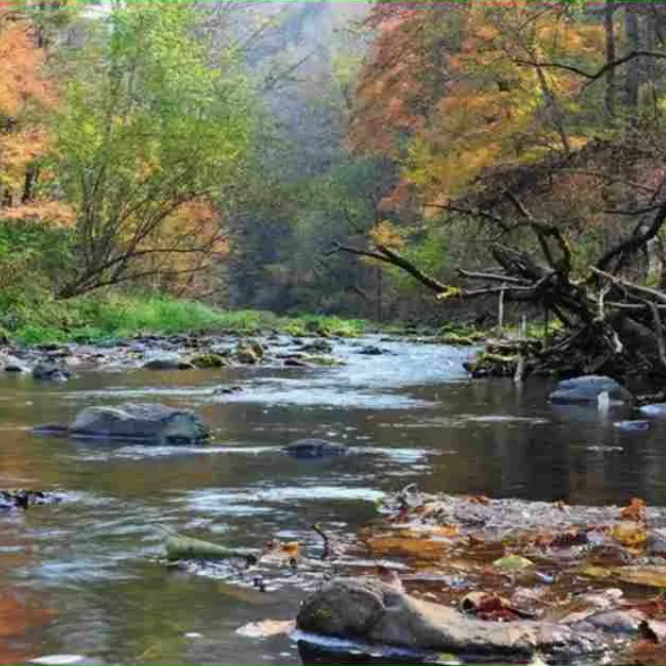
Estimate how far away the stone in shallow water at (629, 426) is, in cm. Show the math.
Opposite edges: (613, 425), (649, 425)
Actual size: about 25.8 cm
Size in the image = 649 - 613 = 36 px
Focal length: about 1030 px
Distance from the camera = focal length * actual size / size in the image = 1030 * 25.8 / 36 = 738.2 cm
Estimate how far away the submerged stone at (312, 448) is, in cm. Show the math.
Opposite edges: (283, 448), (348, 448)
Actual size: about 37.7 cm
Size in the image = 348 - 283 = 65 px
Distance from the camera = focal length * actual size / size in the image = 1030 * 37.7 / 65 = 597.4 cm
